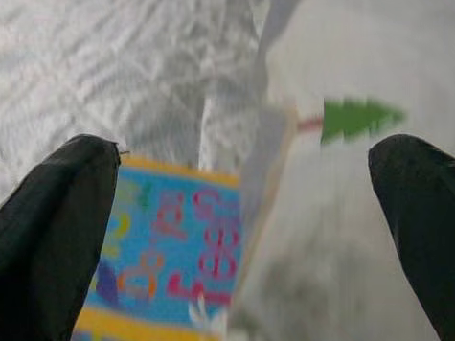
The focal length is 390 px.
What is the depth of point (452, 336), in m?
0.072
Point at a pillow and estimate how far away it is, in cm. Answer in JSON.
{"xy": [408, 27], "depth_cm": 26.7}
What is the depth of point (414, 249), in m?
0.085
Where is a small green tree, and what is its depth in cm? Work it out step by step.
Position in the image: (351, 118)
Edge pixels: (323, 122), (403, 114)
Size in pixels = sqrt((403 - 323)**2 + (122 - 114)**2) = 80 px
True size ~ 4.3 cm
Depth = focal length * true size / size in pixels = 390 * 4.3 / 80 = 21.0 cm
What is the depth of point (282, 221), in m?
0.202
